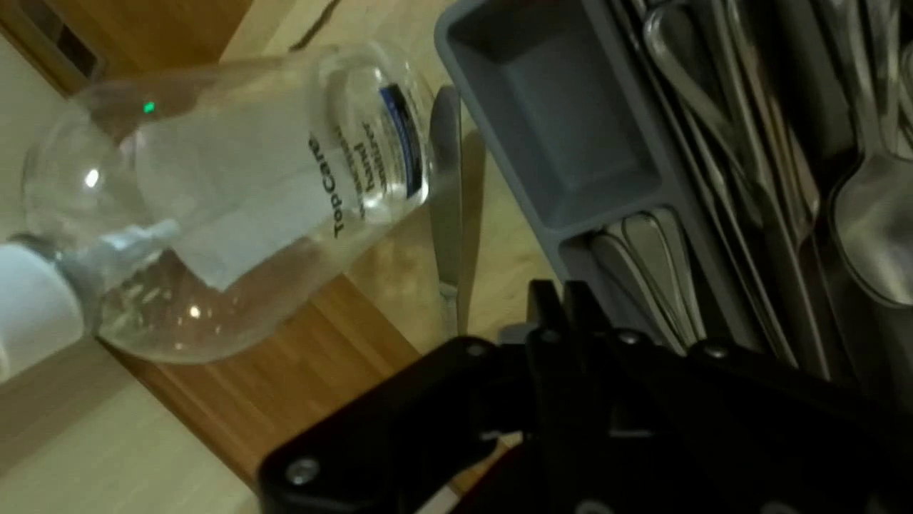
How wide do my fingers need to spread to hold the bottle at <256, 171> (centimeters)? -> about 10.1 centimeters
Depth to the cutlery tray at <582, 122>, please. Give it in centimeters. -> about 27.2 centimeters
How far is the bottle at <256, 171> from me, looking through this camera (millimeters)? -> about 172 millimeters
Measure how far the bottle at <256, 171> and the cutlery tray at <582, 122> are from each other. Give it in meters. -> about 0.170 meters
